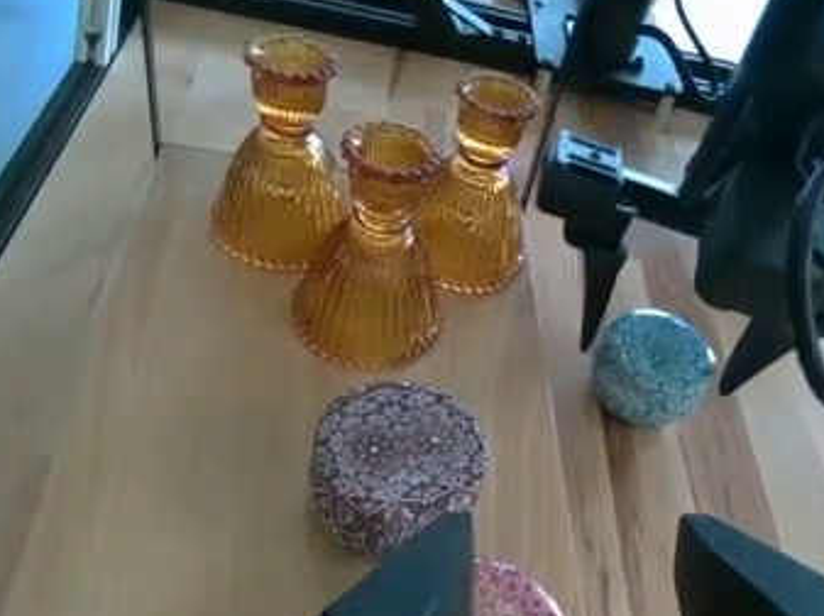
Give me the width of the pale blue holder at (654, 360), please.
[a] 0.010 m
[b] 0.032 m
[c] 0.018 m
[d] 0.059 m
[d] 0.059 m
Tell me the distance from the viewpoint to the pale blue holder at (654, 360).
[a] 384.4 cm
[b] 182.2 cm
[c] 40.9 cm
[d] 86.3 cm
[c] 40.9 cm
